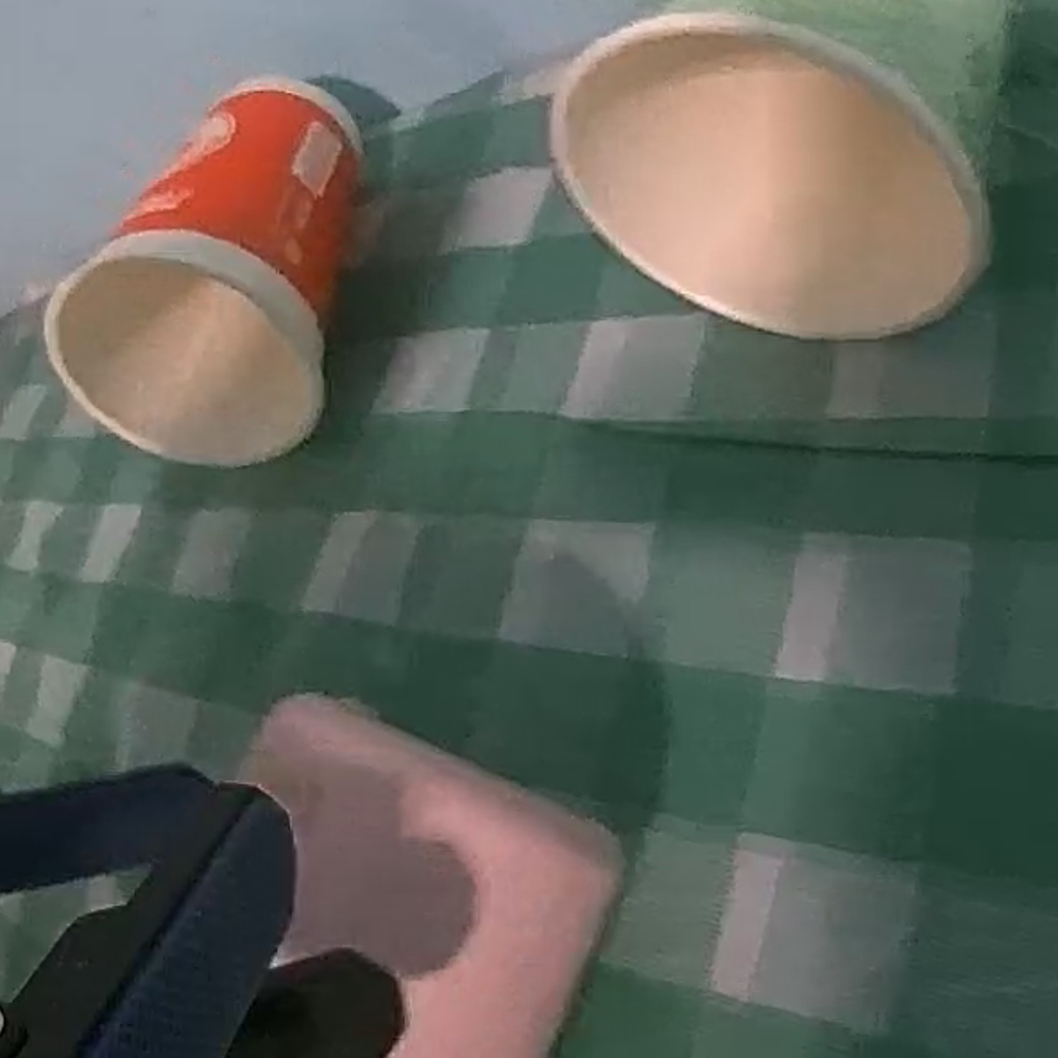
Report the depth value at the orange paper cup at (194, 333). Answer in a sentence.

Measured from the camera, the orange paper cup at (194, 333) is 33.4 cm away.

